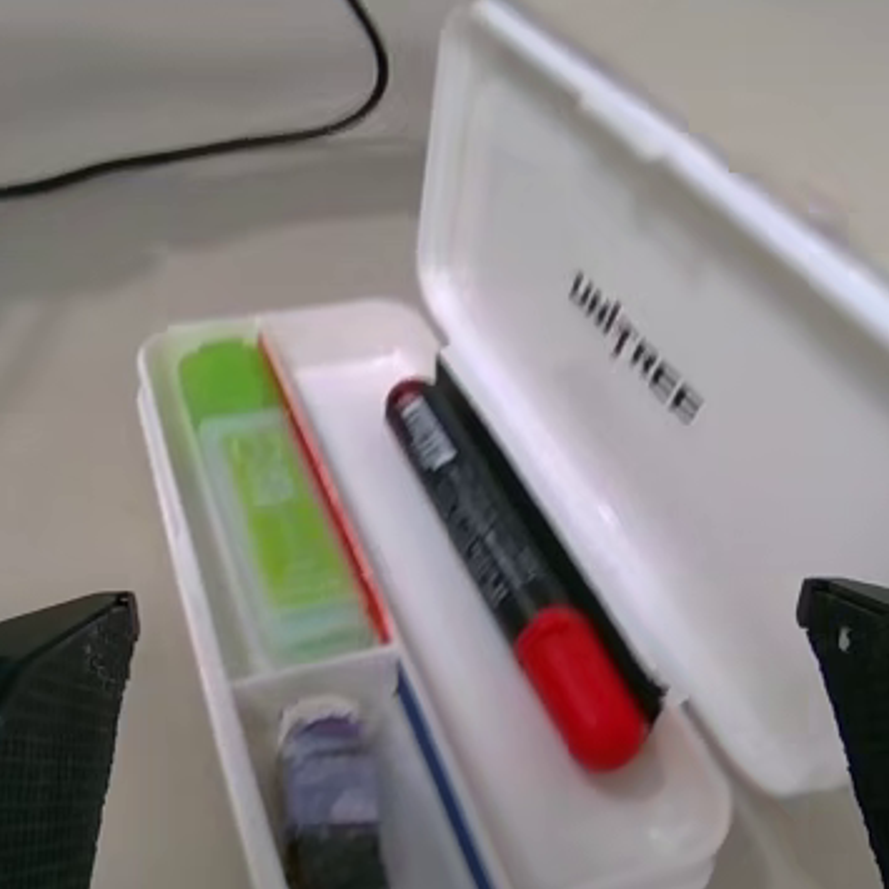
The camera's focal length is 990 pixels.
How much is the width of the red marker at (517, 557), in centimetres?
Approximately 1.5 cm
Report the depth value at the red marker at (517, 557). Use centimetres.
Approximately 20.7 cm
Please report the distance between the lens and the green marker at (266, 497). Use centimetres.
Approximately 22.5 cm
